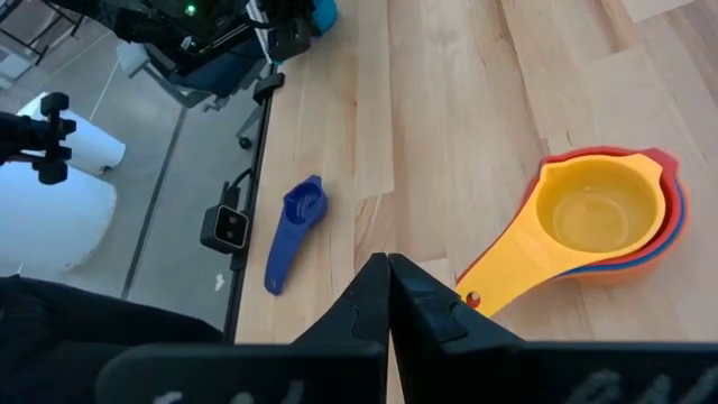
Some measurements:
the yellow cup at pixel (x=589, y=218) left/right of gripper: right
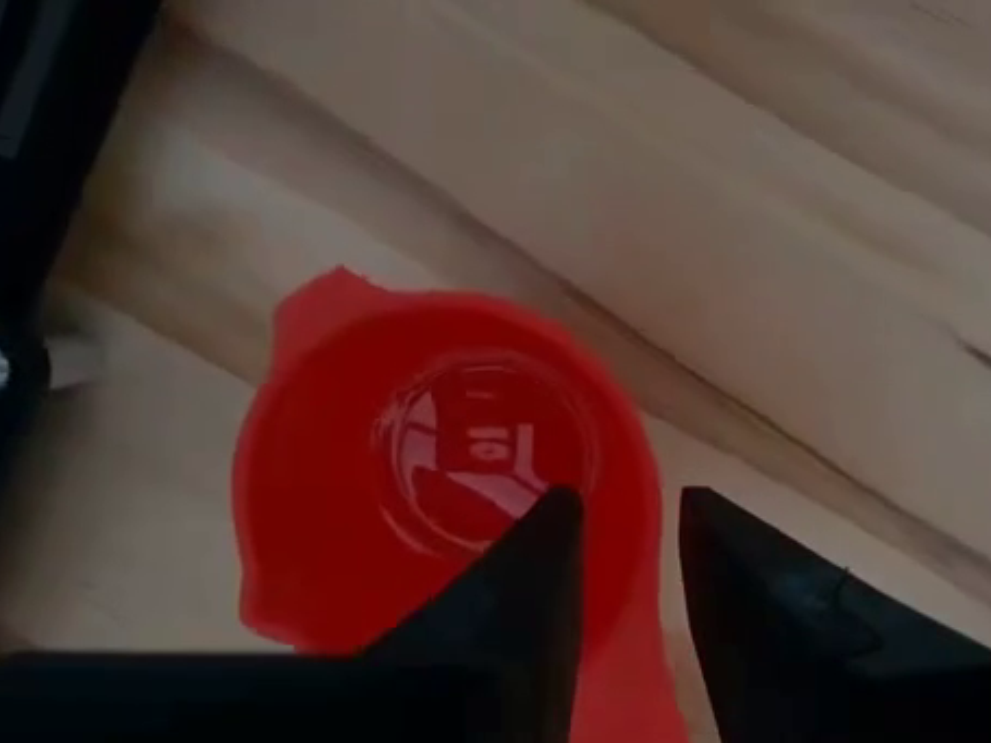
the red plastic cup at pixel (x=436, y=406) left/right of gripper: left
